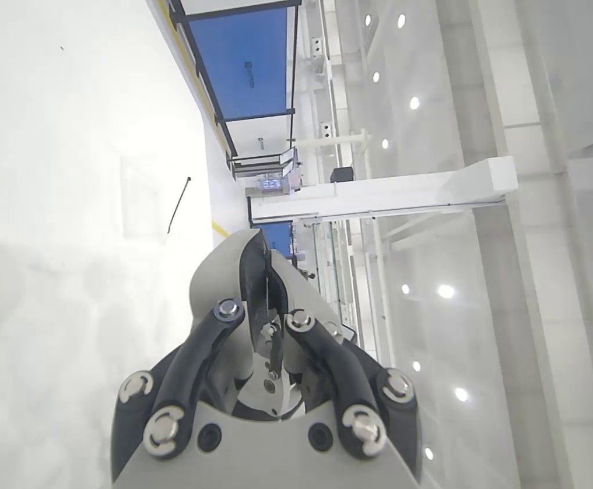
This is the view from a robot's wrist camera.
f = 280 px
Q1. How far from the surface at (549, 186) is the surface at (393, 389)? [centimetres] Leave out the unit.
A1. 397.8

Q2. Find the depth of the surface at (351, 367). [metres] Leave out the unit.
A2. 0.074

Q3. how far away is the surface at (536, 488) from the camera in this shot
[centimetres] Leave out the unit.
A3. 281.6

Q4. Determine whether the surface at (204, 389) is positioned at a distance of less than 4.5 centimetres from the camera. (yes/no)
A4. no

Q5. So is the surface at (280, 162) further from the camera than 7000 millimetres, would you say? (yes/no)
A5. no

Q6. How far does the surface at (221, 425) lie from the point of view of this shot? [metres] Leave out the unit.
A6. 0.059

